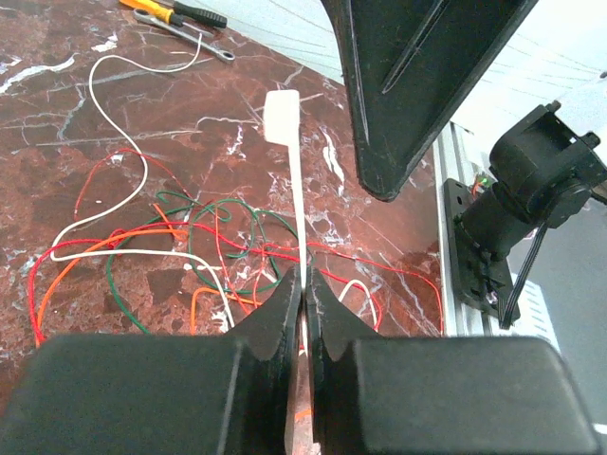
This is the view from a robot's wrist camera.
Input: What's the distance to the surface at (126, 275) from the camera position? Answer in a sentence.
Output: The surface at (126, 275) has a depth from the camera of 24.2 cm.
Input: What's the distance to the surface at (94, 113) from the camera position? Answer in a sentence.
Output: The surface at (94, 113) has a depth from the camera of 32.9 cm.
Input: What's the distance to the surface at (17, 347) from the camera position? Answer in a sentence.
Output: The surface at (17, 347) has a depth from the camera of 19.3 cm.
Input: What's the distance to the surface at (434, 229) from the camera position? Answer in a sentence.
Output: The surface at (434, 229) has a depth from the camera of 41.0 cm.
